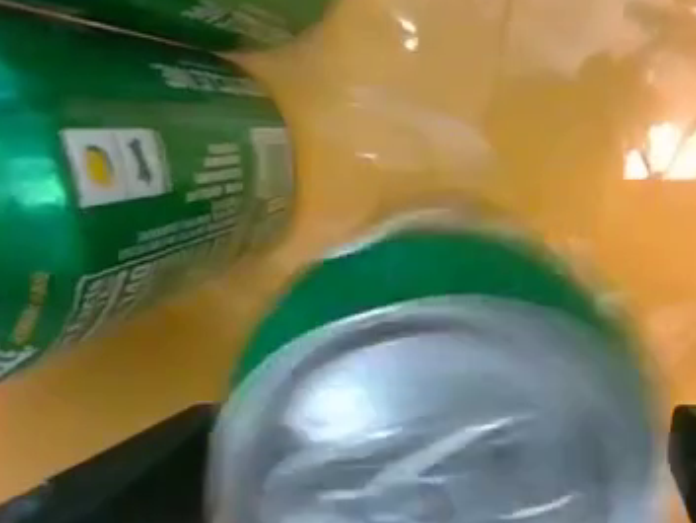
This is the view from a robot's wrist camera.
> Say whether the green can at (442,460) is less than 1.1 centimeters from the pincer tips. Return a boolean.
false
